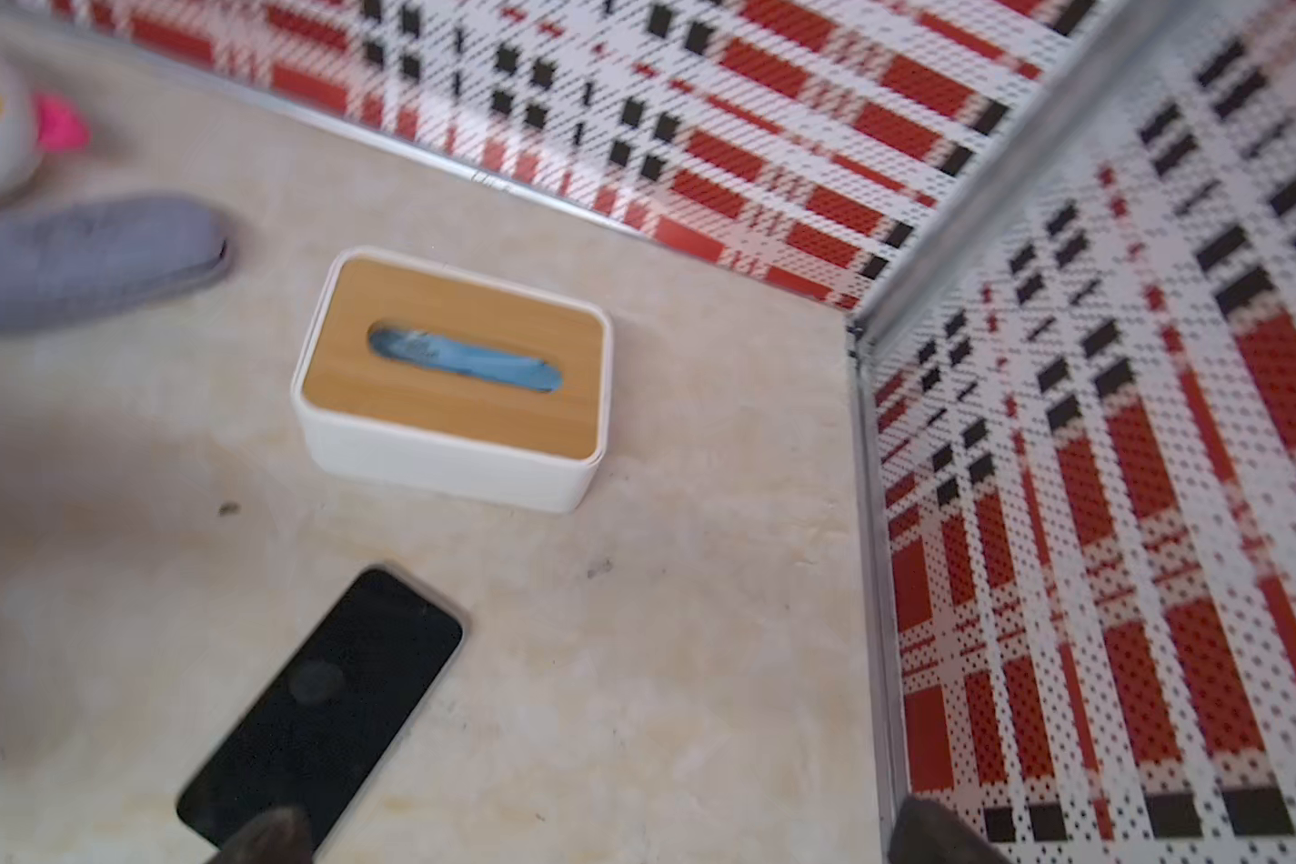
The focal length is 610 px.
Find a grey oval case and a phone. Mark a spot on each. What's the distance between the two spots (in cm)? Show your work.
Grey oval case: at (15, 271), depth: about 35.1 cm
Phone: at (317, 730), depth: about 31.9 cm
Offset across the image: about 30.3 cm
Depth offset = 35.1 - 31.9 = 3.2 cm
Total distance = sqrt(offset across the image^2 + depth offset^2) = sqrt(30.3^2 + 3.2^2) = 30.5 cm
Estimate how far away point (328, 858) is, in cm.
30.3
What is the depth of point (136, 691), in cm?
31.2
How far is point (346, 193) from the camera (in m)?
0.493
